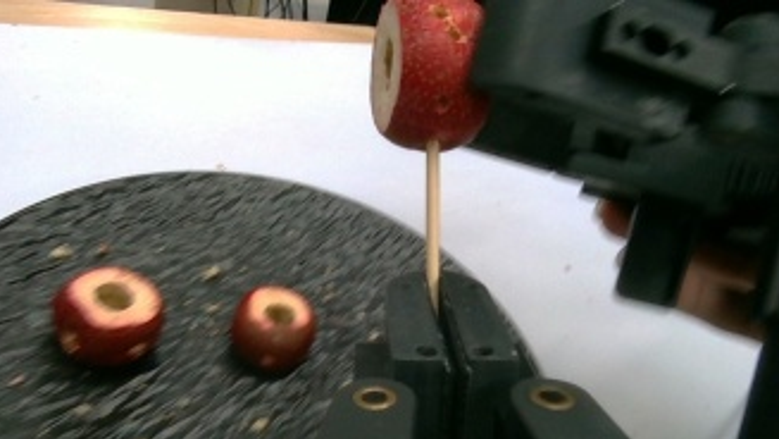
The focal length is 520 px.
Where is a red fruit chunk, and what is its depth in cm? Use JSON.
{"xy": [108, 304], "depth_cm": 15.6}
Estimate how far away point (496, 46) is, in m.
0.08
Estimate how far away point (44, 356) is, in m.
0.15
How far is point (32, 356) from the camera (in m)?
0.15
